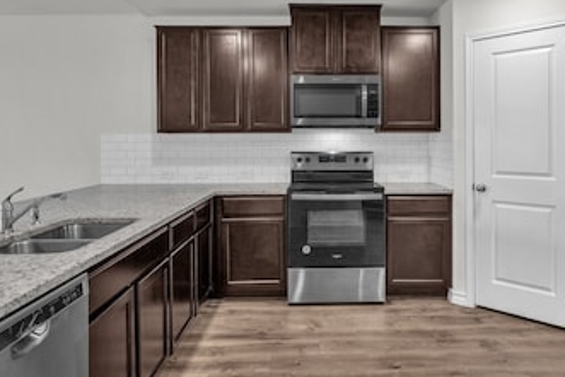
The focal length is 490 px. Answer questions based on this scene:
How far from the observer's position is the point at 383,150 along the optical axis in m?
4.53

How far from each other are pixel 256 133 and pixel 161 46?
112 cm

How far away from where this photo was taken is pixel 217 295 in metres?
4.18

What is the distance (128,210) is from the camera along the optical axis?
2903 mm

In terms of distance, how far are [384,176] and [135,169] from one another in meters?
2.32

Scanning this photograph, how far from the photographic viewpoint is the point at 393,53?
414cm

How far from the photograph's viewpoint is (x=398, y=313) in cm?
374

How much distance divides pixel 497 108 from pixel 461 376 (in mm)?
1893

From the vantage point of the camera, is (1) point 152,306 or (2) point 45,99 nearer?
(1) point 152,306

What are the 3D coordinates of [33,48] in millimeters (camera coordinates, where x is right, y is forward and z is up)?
(-2257, 4578, 1293)

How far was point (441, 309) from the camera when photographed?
12.3ft

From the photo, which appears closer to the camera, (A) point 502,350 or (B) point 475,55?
(A) point 502,350

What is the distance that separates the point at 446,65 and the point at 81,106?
330 cm

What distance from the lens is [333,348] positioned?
3154mm

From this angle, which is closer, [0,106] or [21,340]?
[21,340]

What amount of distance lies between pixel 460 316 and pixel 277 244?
1.51 metres

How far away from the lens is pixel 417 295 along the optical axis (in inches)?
159

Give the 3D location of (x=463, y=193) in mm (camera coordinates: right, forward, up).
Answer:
(1432, 3772, -34)

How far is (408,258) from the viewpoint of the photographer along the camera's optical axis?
4.00 m

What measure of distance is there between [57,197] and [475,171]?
2.86m

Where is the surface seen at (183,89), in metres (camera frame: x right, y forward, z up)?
(-0.85, 4.30, 0.88)

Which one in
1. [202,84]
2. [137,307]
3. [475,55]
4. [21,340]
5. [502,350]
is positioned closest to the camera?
[21,340]

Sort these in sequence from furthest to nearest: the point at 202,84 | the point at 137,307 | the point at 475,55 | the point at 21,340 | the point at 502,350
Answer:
the point at 202,84
the point at 475,55
the point at 502,350
the point at 137,307
the point at 21,340
